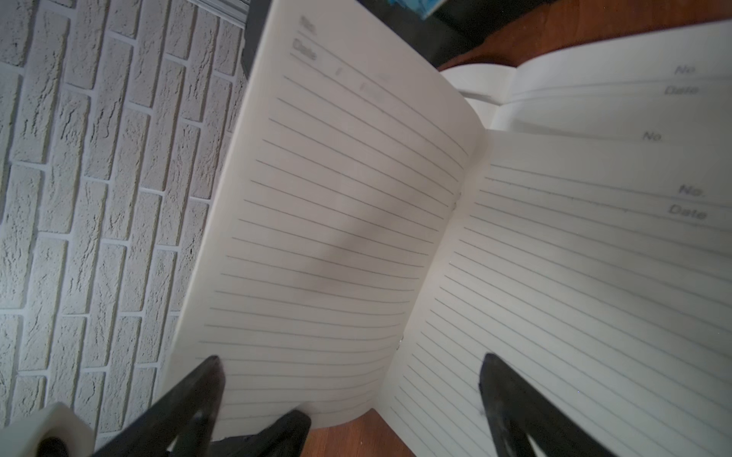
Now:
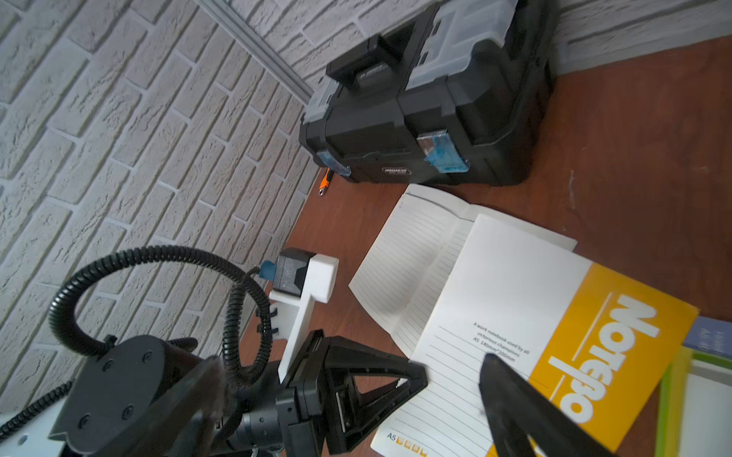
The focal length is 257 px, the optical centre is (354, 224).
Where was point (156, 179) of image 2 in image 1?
[137, 186]
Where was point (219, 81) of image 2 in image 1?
[169, 52]
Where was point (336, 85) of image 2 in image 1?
out of view
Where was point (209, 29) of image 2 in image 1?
out of view
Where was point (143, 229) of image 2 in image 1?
[142, 242]
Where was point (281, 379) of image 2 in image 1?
out of view
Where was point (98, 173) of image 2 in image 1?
[77, 196]
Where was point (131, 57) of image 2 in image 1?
[64, 57]
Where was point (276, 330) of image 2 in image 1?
out of view
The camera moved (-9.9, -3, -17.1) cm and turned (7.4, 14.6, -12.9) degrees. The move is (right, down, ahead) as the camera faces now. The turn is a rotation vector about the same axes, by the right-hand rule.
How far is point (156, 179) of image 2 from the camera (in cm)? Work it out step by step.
Same point in image 1: (137, 186)
Lens distortion: small
With the camera's turn undone = (137, 186) rotated by (-7.4, -14.6, 12.9) degrees = (17, 144)
Parallax in x = 17 - 156 = -139 px
Pixels from centre = 17 - 354 = -337 px
Depth = (focal length · move right - pixels from centre · move ahead) / parallax = (257 · (-9.9) - (-337) · (-17.1)) / (-139) = (-2544.3 - 5762.7) / (-139) = -8307 / (-139) = 59.8 cm
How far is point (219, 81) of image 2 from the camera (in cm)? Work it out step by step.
Same point in image 1: (169, 52)
Lens distortion: small, but non-square pixels can throw off triangulation
Depth ≈ 64.7 cm
